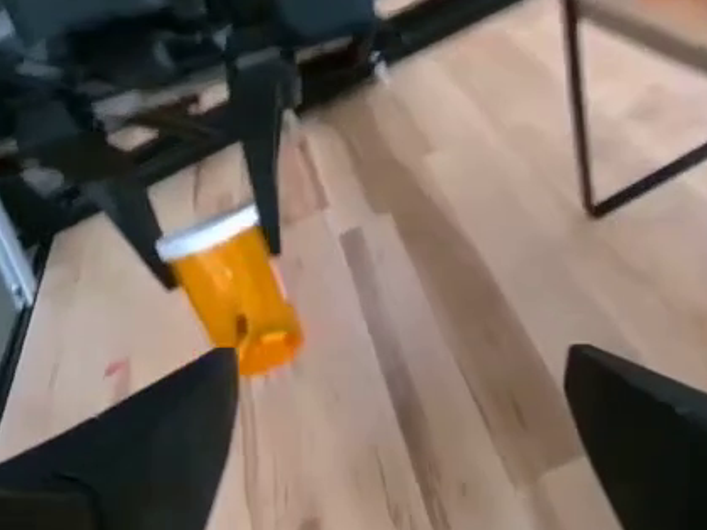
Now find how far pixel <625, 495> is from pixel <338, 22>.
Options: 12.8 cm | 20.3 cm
20.3 cm
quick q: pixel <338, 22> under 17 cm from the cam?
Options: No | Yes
No
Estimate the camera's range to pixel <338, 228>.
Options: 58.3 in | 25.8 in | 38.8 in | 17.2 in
17.2 in
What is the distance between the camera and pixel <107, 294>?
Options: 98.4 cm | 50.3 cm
50.3 cm
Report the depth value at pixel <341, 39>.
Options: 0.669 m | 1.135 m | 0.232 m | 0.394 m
0.232 m
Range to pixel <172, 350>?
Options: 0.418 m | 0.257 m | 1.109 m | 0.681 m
0.418 m
